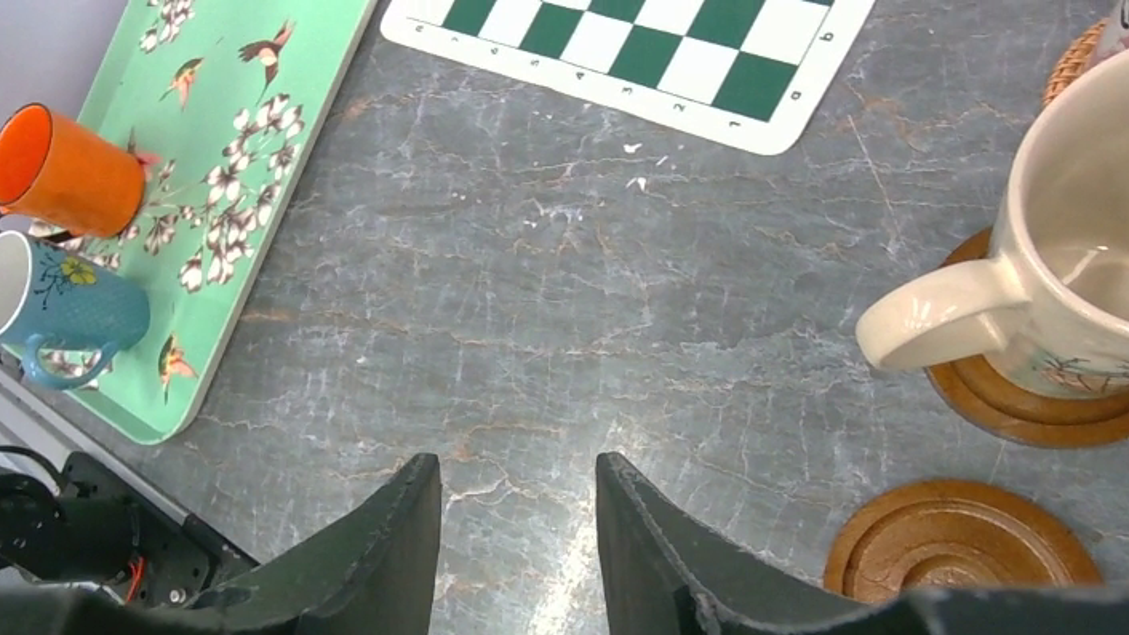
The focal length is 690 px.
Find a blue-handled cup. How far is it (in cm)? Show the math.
Position in the image: (51, 296)
Edge pixels: (24, 370), (80, 257)
Size in pixels = √((80 − 24)² + (370 − 257)²) = 126 px
Real size ≈ 9.2 cm
Depth = focal length × real size ÷ size in pixels = 690 × 9.2 ÷ 126 = 50.4 cm
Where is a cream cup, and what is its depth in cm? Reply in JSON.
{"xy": [1097, 255], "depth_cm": 29.6}
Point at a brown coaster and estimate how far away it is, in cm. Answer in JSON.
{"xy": [1049, 407], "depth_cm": 30.1}
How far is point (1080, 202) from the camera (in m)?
0.263
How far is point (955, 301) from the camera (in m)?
0.217
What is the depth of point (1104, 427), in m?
0.292
